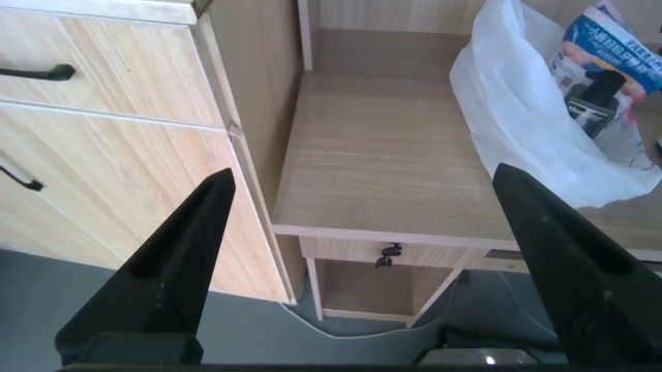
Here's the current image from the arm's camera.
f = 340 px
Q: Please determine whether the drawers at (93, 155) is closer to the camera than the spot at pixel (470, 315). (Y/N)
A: Y
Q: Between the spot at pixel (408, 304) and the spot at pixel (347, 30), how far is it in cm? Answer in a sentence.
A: distance from the spot at pixel (347, 30) to the spot at pixel (408, 304) is roughly 74.0 centimeters
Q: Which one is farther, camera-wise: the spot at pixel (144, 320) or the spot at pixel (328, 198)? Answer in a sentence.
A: Of the spot at pixel (144, 320) and the spot at pixel (328, 198), the one sitting further away is the spot at pixel (328, 198).
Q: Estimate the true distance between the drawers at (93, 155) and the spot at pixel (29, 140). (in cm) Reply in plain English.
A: Straight-line distance, the drawers at (93, 155) to the spot at pixel (29, 140): 9.5 centimeters.
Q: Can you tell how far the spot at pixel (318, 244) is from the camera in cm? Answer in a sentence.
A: Along the camera's viewing axis, the spot at pixel (318, 244) is 53.2 centimeters out.
